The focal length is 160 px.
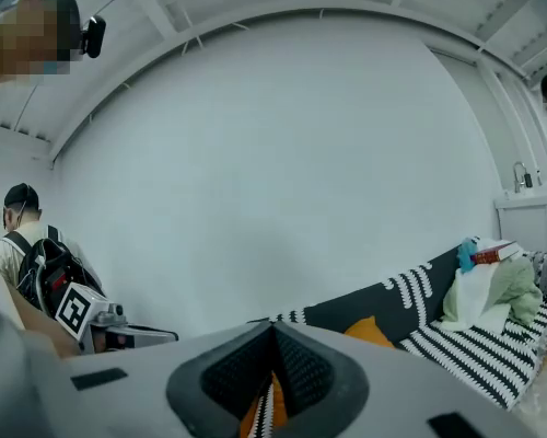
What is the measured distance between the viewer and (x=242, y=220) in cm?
80.4

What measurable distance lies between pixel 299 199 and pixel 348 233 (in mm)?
287

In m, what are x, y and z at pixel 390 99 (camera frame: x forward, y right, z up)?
(0.772, 0.693, 0.745)

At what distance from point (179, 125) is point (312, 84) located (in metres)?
0.83

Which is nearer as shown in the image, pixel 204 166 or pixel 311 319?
pixel 311 319

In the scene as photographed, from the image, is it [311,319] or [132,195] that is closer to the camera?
[311,319]

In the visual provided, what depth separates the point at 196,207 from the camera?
0.84m

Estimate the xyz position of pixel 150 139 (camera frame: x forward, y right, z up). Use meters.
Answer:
(0.919, -0.817, 0.549)

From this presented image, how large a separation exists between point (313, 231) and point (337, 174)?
30.6cm

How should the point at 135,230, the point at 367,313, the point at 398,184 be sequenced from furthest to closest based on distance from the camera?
1. the point at 135,230
2. the point at 398,184
3. the point at 367,313

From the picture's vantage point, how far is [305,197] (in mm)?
782

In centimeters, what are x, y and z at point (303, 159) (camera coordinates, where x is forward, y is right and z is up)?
(79.9, 14.8, 29.8)

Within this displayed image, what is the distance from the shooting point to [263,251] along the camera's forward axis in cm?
77.9

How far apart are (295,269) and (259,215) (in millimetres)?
316

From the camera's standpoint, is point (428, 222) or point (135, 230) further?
point (135, 230)

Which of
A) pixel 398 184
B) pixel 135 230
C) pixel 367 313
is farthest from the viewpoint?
pixel 135 230

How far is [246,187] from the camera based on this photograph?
816 millimetres

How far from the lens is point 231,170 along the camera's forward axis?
833mm

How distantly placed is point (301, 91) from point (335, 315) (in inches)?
47.27

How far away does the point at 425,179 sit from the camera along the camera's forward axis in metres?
0.71

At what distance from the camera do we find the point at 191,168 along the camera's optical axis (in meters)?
0.86

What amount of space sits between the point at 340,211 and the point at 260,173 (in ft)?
1.42

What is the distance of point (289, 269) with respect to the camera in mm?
758
